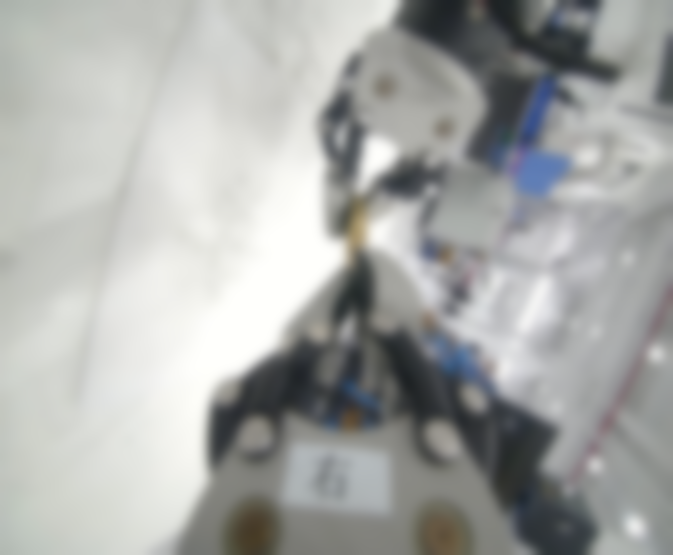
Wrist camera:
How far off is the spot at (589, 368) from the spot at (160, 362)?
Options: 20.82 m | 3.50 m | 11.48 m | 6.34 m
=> 6.34 m
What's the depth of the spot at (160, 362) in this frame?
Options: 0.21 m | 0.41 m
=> 0.21 m
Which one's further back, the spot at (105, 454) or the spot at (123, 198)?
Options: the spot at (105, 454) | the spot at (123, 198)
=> the spot at (105, 454)
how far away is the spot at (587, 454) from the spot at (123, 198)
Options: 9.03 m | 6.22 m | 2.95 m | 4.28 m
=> 6.22 m
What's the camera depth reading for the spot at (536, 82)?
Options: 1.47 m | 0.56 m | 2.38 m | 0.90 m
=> 2.38 m
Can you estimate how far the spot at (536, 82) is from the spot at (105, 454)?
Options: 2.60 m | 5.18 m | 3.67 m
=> 3.67 m
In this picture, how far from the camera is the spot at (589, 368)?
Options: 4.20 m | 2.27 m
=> 4.20 m
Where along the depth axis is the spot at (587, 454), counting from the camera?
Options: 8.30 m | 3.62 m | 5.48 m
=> 3.62 m
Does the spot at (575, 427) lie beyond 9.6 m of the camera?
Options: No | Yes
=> No
